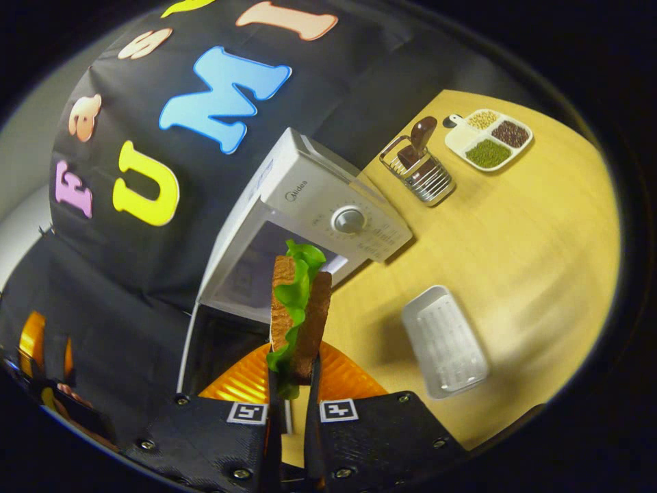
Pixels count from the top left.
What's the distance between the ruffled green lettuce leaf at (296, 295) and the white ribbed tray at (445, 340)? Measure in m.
0.24 metres
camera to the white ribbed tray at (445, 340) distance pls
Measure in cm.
23 centimetres
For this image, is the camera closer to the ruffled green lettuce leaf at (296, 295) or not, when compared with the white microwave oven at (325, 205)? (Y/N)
Y
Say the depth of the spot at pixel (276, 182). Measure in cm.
24 centimetres
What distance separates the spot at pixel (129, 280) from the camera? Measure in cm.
63 centimetres
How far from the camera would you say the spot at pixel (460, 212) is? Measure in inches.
12 inches
